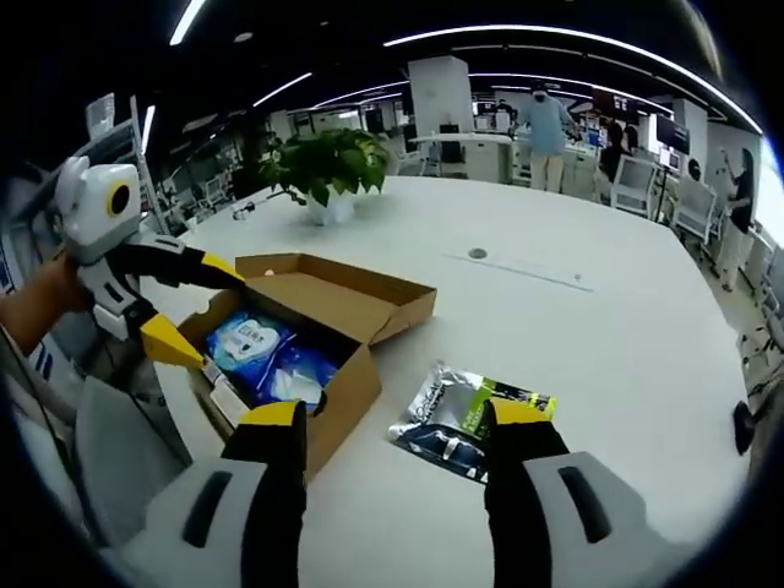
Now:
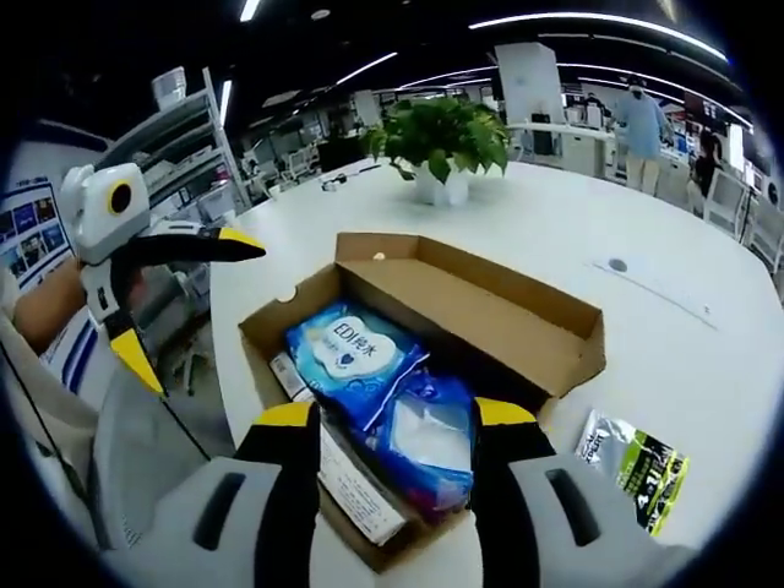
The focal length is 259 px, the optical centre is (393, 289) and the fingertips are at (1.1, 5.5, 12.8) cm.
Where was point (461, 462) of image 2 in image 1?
[314, 399]
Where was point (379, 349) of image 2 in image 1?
[266, 337]
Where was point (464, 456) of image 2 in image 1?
[317, 395]
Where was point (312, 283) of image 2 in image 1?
[221, 297]
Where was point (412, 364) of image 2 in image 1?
[283, 342]
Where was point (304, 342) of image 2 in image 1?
[218, 343]
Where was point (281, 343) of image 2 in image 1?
[202, 346]
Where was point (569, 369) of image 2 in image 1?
[379, 327]
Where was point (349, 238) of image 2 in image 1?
[244, 260]
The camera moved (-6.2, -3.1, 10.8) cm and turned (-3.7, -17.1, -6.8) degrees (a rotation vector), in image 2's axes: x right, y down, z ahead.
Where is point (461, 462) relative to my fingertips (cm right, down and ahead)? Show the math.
Match in image 1: (314, 399)
Lens distortion: too large to triangulate
Estimated depth ≈ 14.6 cm
Right of the camera ≈ 4.7 cm
Down from the camera ≈ 12.0 cm
Offset = (right, down, depth) - fingertips = (4.7, 12.0, 14.6) - (1.1, 5.5, 12.8) = (3.6, 6.5, 1.8) cm
Between the fingers? no
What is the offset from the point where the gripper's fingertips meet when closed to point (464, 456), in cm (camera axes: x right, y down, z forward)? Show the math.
Match in image 1: (317, 395)
Lens distortion: too large to triangulate
Estimated depth ≈ 15.0 cm
Right of the camera ≈ 5.0 cm
Down from the camera ≈ 11.8 cm
Offset = (right, down, depth) - fingertips = (5.0, 11.8, 15.0) - (1.1, 5.5, 12.8) = (3.9, 6.3, 2.2) cm
Between the fingers? no
